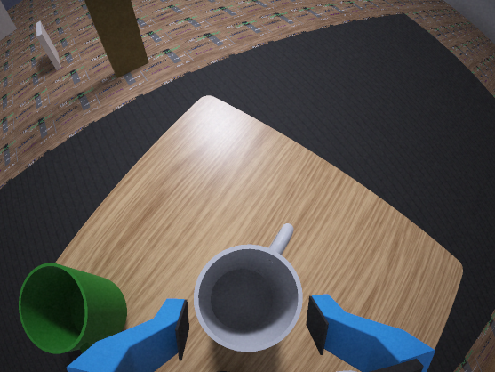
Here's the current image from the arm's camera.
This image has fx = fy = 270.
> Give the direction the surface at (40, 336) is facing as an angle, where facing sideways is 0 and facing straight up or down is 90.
0°
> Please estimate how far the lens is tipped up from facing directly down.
25°
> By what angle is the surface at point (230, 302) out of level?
0°
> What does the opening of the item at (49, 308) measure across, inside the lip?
72 millimeters
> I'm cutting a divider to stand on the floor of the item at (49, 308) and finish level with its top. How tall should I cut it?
85 millimeters
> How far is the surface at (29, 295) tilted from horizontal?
90°
